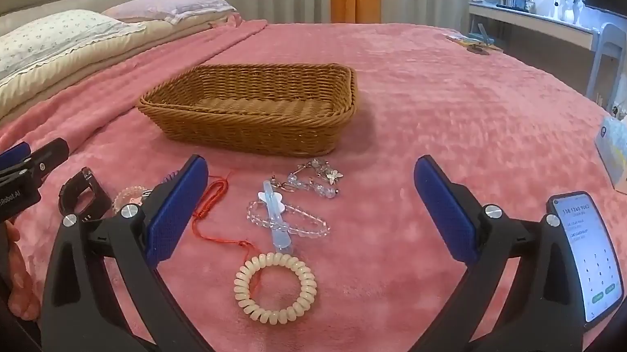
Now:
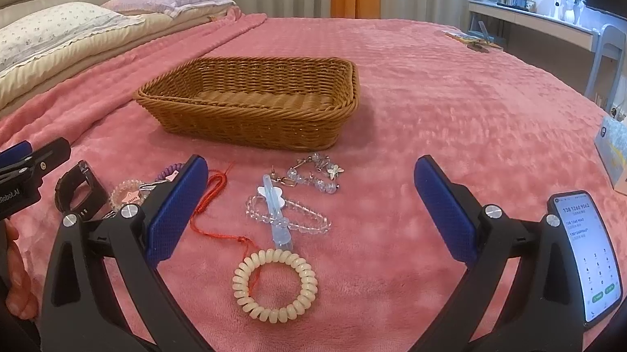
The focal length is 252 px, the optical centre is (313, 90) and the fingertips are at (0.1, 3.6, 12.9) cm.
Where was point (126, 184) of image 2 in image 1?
[129, 190]
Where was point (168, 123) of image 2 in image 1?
[170, 130]
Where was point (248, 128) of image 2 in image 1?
[249, 134]
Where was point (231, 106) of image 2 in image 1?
[232, 114]
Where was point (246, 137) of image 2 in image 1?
[247, 144]
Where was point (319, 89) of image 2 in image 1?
[319, 95]
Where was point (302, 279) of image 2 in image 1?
[302, 281]
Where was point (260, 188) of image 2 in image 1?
[261, 193]
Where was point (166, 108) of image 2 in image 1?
[168, 116]
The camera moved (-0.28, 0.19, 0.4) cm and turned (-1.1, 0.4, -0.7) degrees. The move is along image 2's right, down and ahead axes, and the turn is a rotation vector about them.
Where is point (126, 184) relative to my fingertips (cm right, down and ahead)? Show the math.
In image 1: (129, 190)
Lens distortion: too large to triangulate
Depth by eye: about 19.6 cm
Right of the camera: about -19.6 cm
Down from the camera: about 10.0 cm
From the fingertips = (right, down, depth) - fingertips = (-19.6, 10.0, 19.6) - (0.1, 3.6, 12.9) = (-19.7, 6.4, 6.7) cm
Between the fingers? no
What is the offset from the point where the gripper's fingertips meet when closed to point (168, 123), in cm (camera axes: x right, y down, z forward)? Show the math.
In image 1: (170, 130)
Lens distortion: too large to triangulate
Depth by eye: about 28.4 cm
Right of the camera: about -18.7 cm
Down from the camera: about 4.2 cm
From the fingertips = (right, down, depth) - fingertips = (-18.7, 4.2, 28.4) - (0.1, 3.6, 12.9) = (-18.8, 0.6, 15.5) cm
Between the fingers? no
